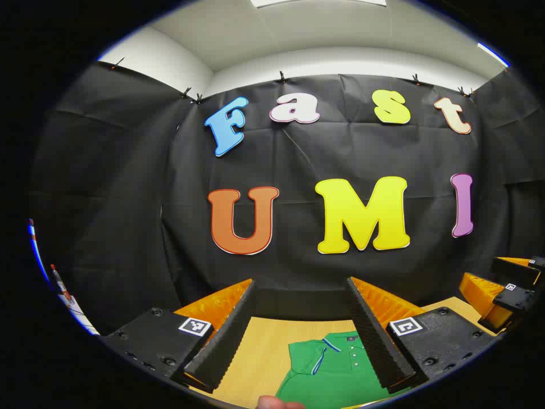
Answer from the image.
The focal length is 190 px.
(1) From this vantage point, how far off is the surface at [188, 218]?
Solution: about 69.2 centimetres
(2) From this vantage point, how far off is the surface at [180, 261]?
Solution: about 67.7 centimetres
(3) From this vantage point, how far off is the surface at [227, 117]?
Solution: about 80.7 centimetres
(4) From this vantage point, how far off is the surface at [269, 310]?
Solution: about 60.3 centimetres
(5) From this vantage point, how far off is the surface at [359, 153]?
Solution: about 59.1 centimetres
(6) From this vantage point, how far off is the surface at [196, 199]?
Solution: about 71.8 centimetres
